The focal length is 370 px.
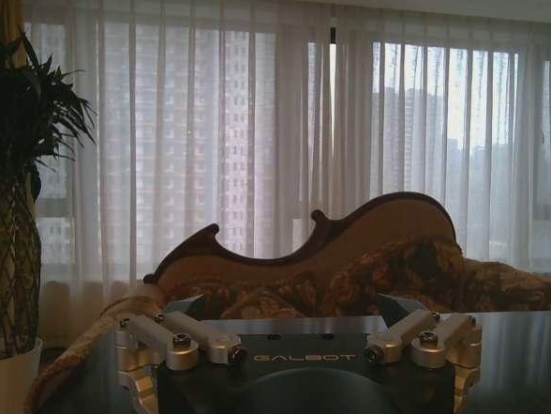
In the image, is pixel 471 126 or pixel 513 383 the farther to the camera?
pixel 471 126

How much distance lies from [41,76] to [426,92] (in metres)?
2.41

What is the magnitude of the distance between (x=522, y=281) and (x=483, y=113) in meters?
1.71

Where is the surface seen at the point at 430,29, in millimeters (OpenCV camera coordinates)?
(1123, -1283, 2700)

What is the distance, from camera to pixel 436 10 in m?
2.43

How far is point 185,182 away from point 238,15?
45.63 inches

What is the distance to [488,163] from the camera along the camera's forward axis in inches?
109.06

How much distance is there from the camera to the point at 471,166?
2752 mm

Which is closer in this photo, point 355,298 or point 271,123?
point 355,298

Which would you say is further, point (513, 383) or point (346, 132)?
point (346, 132)

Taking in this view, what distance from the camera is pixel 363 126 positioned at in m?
2.65

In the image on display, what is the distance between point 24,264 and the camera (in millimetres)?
1627

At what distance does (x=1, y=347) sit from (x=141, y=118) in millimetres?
1466

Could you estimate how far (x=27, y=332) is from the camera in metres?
1.65

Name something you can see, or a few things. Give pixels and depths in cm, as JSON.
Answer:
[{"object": "table", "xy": [525, 362], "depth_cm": 51.3}]

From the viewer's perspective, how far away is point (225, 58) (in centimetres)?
245.5

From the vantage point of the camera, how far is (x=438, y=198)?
270.0cm

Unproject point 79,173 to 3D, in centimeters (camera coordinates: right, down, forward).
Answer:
(-125.5, -21.5, 234.4)
